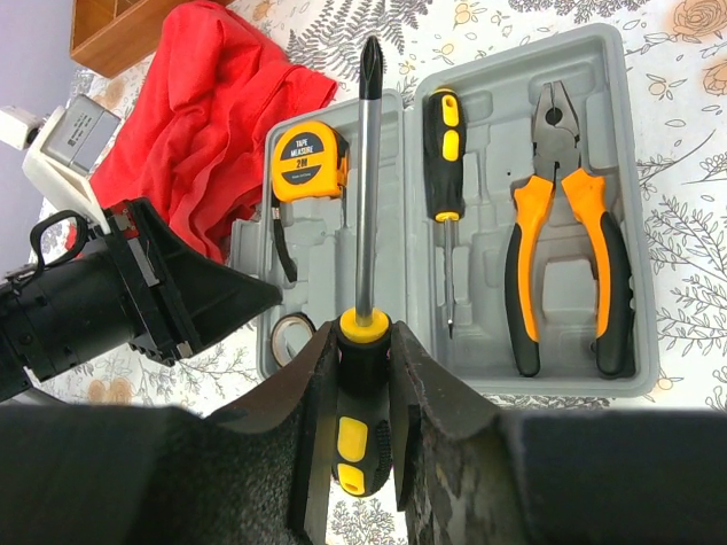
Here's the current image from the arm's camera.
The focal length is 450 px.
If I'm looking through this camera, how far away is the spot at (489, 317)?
I'd estimate 10.4 inches.
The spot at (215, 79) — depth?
I'd say 15.4 inches.
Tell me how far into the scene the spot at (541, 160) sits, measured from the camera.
9.8 inches from the camera.
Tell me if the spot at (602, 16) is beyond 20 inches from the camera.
no
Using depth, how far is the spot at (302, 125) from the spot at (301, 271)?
Around 4.3 inches, point to point.
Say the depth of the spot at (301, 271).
Its depth is about 13.3 inches.
